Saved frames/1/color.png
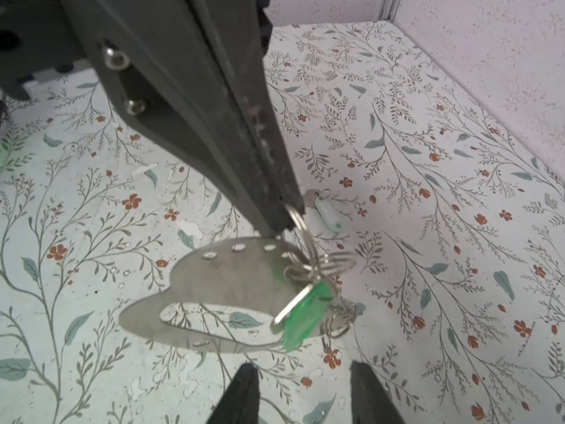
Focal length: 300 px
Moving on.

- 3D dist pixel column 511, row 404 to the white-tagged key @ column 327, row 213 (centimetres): 23.6
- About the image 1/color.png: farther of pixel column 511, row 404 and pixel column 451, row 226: pixel column 451, row 226
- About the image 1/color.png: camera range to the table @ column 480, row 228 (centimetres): 34.8
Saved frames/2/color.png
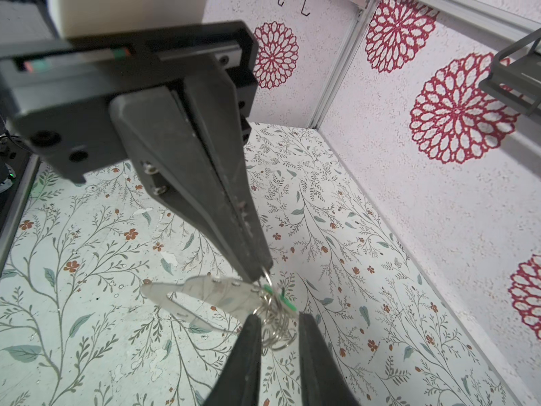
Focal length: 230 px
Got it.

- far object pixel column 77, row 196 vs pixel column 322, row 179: pixel column 322, row 179
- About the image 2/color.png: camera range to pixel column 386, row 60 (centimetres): 61.0
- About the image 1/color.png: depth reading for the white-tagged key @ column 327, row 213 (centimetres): 33.9
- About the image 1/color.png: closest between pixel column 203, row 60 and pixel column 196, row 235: pixel column 203, row 60
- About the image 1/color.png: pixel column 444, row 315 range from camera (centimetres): 28.4
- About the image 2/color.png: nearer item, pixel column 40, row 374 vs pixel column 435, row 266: pixel column 40, row 374
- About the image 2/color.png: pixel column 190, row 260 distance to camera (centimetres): 37.4
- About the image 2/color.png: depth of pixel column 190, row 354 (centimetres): 29.7
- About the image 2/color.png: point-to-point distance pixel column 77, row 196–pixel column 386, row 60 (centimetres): 76.7
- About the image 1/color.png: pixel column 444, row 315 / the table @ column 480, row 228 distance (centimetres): 13.1
